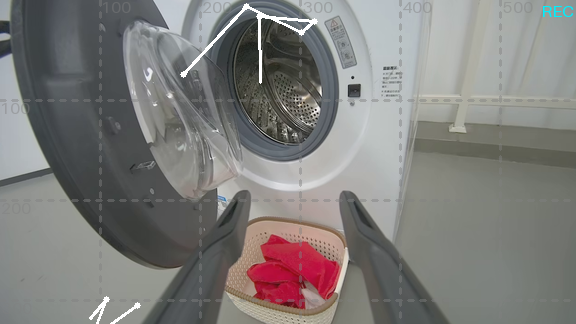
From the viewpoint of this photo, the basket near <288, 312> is 36.4 centimeters away.
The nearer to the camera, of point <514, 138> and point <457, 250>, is point <457, 250>.
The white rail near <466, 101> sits 93.0 centimeters from the camera.
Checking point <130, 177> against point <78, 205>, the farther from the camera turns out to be point <130, 177>.
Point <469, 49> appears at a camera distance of 87.9 centimeters.
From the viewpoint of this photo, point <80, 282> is 65.6 centimeters away.
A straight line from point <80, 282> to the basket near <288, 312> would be 71.4 centimeters long.
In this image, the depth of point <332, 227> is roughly 54.2 centimeters.
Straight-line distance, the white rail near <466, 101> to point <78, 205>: 123.2 centimeters.
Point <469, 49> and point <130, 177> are 121.1 centimeters apart.
